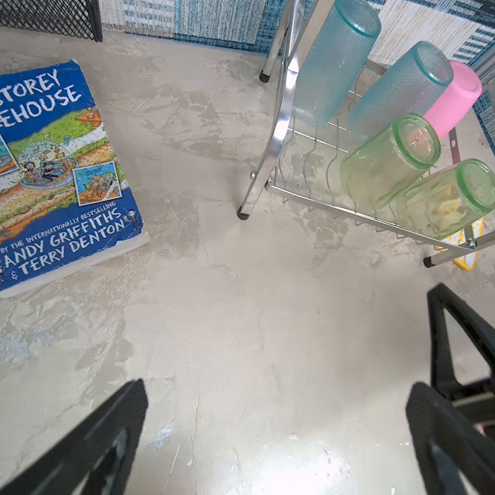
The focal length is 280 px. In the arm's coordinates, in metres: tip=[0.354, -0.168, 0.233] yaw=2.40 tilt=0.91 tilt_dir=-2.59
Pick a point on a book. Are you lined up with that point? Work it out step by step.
Book: at (50, 212)
Spot straight below the gripper: (199, 376)
Offset right in the image ≈ -0.151 m
Offset up in the image ≈ 0.133 m
Image right, in the arm's axes = (cos(yaw), sin(yaw)) = (cos(2.40), sin(2.40)) = (-0.737, 0.675)
Image up, in the arm's axes = (-sin(yaw), cos(yaw)) = (-0.675, -0.737)
Move = offset right * image right + offset up * image up = -0.151 * (-0.737, 0.675) + 0.133 * (-0.675, -0.737) = (0.022, -0.200) m
Target = tip + move = (0.354, -0.168) + (0.022, -0.200) = (0.376, -0.368) m
Distance to move = sqrt(0.022^2 + (-0.200)^2) = 0.201 m
Lined up (within 0.02 m)? 0.201 >= 0.02, so no
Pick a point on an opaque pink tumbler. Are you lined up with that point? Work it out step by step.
Opaque pink tumbler: at (460, 95)
Spot straight below the gripper: (199, 376)
Offset right in the image ≈ 0.268 m
Offset up in the image ≈ 0.297 m
Image right, in the arm's axes = (cos(yaw), sin(yaw)) = (cos(2.40), sin(2.40)) = (-0.737, 0.675)
Image up, in the arm's axes = (-sin(yaw), cos(yaw)) = (-0.675, -0.737)
Move = offset right * image right + offset up * image up = 0.268 * (-0.737, 0.675) + 0.297 * (-0.675, -0.737) = (-0.398, -0.038) m
Target = tip + move = (0.354, -0.168) + (-0.398, -0.038) = (-0.044, -0.206) m
Distance to move = sqrt((-0.398)^2 + (-0.038)^2) = 0.400 m
Lined up (within 0.02 m)? 0.400 >= 0.02, so no
